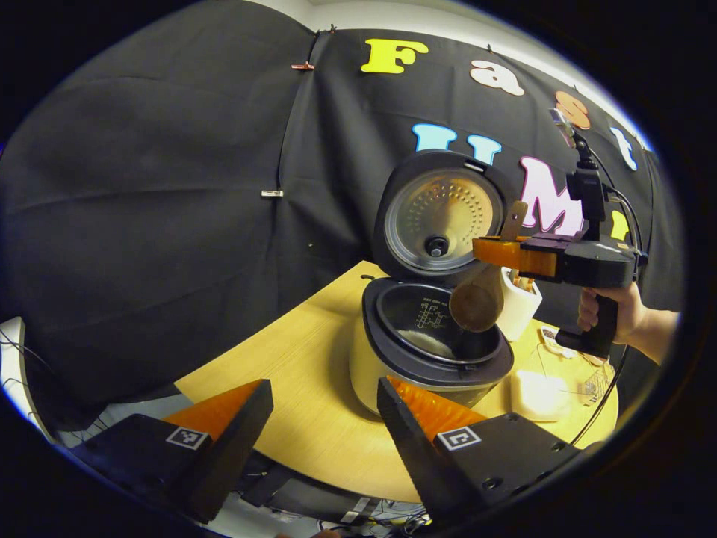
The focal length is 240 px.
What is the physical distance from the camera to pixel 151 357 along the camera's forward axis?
515 millimetres

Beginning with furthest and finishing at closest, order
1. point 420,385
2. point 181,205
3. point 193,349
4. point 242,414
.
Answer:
point 193,349
point 181,205
point 420,385
point 242,414

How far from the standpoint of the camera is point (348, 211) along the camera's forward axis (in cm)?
91.3

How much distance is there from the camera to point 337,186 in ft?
2.936

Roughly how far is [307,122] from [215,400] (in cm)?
106.3

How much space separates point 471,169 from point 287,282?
890 mm

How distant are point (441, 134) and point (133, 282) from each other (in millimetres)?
1139

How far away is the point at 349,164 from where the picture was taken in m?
0.845

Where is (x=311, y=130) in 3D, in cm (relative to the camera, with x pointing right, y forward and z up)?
(-17.4, 82.3, 65.6)

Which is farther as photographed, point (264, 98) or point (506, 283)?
point (264, 98)

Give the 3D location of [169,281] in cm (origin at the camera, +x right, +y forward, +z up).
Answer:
(-56.3, 55.4, -4.1)

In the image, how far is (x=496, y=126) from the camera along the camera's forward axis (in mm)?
624

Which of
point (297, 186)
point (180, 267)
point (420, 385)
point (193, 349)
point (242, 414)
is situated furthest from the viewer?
point (297, 186)

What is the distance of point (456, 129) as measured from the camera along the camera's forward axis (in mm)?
687

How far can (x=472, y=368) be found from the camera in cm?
24.1

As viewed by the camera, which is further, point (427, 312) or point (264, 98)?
point (264, 98)

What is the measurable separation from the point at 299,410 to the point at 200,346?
2.243 ft

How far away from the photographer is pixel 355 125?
2.589 ft

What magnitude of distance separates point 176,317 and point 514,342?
1.054 metres

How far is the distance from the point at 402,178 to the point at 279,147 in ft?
2.417

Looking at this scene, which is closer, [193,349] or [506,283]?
[506,283]

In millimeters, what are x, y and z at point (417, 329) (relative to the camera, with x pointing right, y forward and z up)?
(121, 452, -134)

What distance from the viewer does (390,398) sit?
0.118 meters
